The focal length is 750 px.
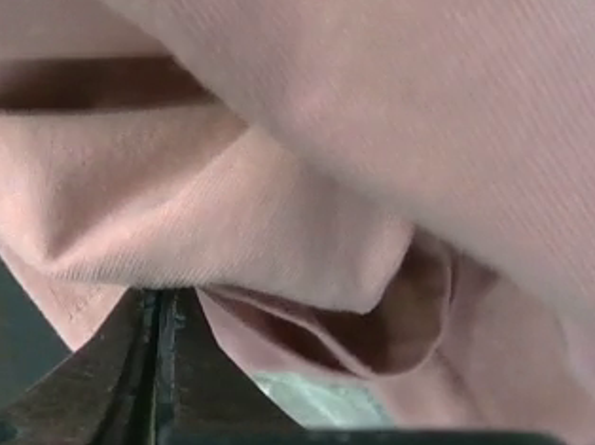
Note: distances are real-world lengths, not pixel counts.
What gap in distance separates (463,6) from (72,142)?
0.197 feet

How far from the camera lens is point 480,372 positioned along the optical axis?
0.575ft

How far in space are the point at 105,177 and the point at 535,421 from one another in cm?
11.2

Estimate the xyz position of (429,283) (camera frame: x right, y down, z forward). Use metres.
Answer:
(0.027, 0.013, 0.161)

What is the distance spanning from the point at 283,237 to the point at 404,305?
62 millimetres

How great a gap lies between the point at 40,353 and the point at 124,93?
23.3 centimetres

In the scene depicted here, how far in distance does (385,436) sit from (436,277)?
0.419ft

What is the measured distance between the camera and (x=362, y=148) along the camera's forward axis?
0.090 m

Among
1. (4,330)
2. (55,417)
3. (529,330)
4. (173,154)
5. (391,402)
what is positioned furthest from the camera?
(4,330)

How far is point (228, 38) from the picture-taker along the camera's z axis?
0.086 meters

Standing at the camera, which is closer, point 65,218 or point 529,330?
point 65,218

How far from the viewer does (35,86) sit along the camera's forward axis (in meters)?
0.113

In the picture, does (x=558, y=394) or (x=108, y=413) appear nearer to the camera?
(x=108, y=413)

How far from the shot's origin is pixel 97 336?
107 millimetres

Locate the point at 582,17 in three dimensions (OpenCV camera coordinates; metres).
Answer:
(0.030, -0.022, 0.084)

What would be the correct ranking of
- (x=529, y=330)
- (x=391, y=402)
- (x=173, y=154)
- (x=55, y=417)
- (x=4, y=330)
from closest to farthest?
(x=55, y=417), (x=173, y=154), (x=529, y=330), (x=391, y=402), (x=4, y=330)

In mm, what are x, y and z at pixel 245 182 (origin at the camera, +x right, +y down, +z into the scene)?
(-7, -5, 102)

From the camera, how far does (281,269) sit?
110 mm

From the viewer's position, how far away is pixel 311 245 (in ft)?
0.360

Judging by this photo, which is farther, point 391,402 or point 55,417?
point 391,402

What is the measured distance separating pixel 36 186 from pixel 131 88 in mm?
22

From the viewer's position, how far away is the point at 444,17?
0.272 feet

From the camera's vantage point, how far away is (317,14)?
8.5 cm
